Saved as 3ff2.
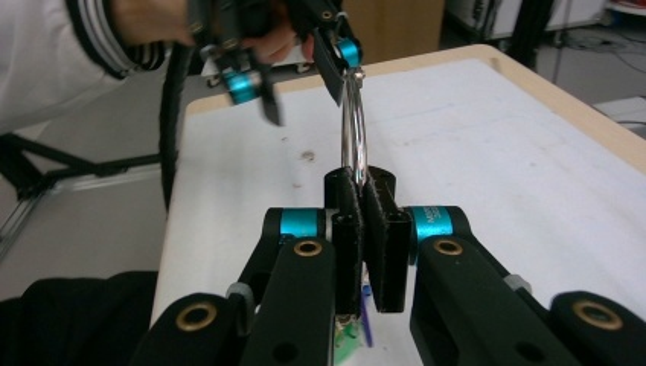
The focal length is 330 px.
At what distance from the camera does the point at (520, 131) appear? 41.7 cm
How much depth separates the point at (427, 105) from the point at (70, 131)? 138.2 cm
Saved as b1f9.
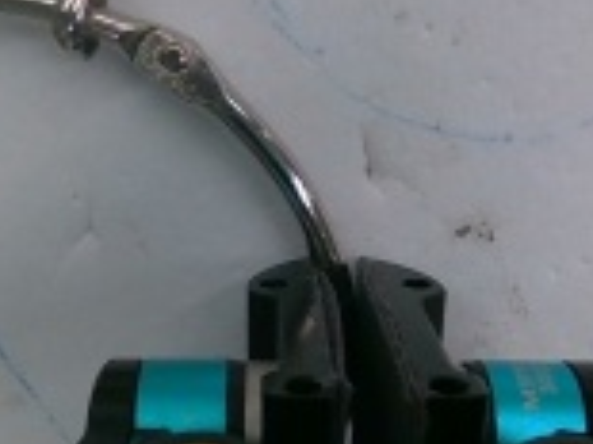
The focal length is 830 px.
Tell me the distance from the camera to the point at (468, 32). 10.0 cm
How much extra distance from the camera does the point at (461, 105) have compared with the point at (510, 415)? 2.8 cm
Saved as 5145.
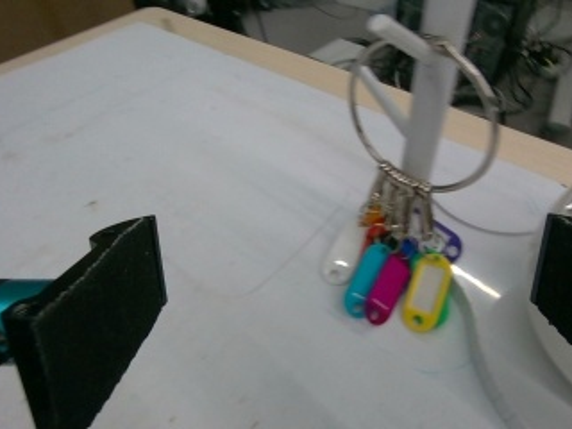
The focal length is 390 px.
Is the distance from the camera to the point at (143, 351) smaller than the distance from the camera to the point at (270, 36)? yes
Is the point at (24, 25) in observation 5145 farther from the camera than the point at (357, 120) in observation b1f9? yes
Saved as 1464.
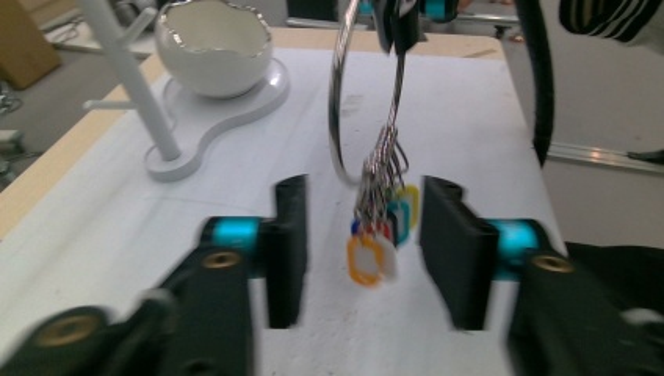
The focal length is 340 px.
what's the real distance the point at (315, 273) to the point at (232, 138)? 20.4 cm
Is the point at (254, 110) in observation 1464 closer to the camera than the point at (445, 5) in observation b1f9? no
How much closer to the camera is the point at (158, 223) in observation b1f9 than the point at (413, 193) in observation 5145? 13.0 cm
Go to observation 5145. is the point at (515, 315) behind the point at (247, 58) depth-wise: no
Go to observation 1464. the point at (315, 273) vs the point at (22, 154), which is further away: the point at (22, 154)
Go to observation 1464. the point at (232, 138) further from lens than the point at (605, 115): no
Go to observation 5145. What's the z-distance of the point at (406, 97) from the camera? 42.9 cm
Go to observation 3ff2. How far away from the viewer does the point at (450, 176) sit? 37.2 cm
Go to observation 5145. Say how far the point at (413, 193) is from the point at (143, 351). 18.8 cm
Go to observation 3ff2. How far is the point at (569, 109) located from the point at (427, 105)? 20.3 cm
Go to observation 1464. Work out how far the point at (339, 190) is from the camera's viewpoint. 34.3 cm
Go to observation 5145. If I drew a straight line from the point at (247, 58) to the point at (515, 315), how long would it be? 44.7 cm
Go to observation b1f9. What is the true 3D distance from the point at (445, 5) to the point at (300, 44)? 1.7 cm
